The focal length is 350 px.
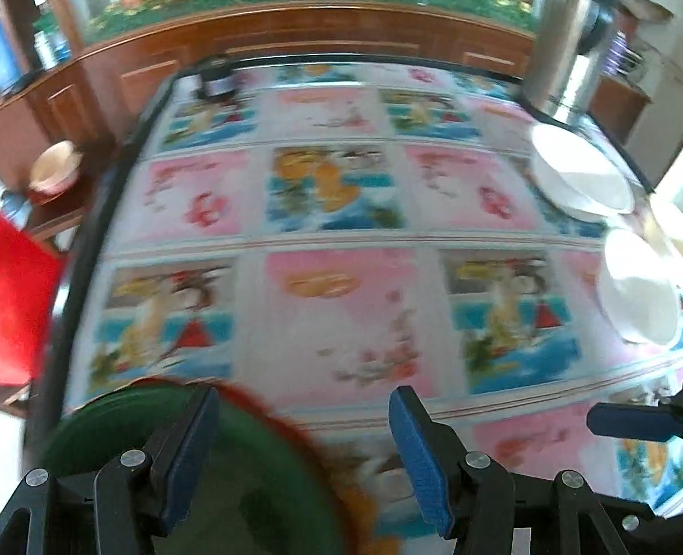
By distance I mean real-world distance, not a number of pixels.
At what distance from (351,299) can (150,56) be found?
3.968 ft

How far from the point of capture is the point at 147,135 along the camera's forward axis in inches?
14.90

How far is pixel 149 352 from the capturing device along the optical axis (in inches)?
8.86

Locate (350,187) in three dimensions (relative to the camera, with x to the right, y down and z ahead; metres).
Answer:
(0.010, -0.086, 0.325)

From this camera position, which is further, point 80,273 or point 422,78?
point 422,78

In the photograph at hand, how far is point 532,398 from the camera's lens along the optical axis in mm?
223

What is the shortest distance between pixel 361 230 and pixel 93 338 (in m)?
0.244

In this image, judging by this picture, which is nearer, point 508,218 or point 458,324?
point 458,324

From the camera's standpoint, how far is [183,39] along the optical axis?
0.877m

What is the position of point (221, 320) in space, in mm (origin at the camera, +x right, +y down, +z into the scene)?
(-88, 31, 244)

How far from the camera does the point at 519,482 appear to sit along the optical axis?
0.220 ft

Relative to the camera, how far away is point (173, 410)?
0.143 m

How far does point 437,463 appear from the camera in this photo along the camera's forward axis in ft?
0.238

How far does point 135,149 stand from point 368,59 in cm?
39.3

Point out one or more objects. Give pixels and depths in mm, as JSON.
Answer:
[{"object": "green bowl", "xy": [251, 549], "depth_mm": 151}, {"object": "table", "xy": [341, 302], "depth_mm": 258}]

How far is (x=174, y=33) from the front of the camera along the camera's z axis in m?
0.849

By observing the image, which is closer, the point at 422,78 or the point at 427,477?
the point at 427,477

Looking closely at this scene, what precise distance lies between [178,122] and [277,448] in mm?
426
